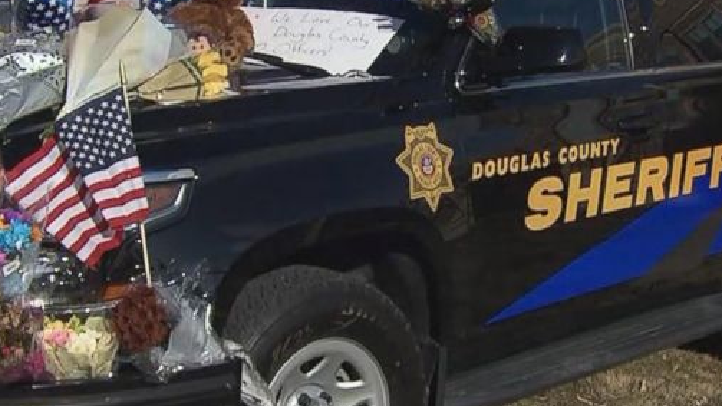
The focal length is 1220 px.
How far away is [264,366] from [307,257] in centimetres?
46

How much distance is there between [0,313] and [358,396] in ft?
3.79

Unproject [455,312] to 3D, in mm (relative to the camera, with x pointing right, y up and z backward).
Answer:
(294, -340, -3854)

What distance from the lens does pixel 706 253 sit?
497 centimetres

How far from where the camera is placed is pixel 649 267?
15.3 feet

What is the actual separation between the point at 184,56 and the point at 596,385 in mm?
2700

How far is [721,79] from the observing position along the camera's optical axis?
4.87m

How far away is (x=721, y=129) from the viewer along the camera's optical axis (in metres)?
4.85

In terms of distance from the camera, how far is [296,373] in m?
3.30

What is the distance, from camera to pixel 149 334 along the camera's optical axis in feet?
9.04

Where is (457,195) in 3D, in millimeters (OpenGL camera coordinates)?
(288, 22, -3709)

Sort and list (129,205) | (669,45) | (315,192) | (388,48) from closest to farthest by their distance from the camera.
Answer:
(129,205) < (315,192) < (388,48) < (669,45)

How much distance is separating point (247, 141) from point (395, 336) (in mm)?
718

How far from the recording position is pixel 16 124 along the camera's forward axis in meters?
2.99

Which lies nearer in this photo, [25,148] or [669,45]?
[25,148]

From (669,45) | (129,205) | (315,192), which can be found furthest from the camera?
(669,45)

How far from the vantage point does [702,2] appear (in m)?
5.01

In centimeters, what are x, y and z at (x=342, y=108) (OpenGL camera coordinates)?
(-5, 27, -345)

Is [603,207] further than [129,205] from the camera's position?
Yes

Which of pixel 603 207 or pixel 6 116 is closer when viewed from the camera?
pixel 6 116

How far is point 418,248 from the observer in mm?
3683

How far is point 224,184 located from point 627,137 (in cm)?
186

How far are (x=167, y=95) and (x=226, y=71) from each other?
231 millimetres
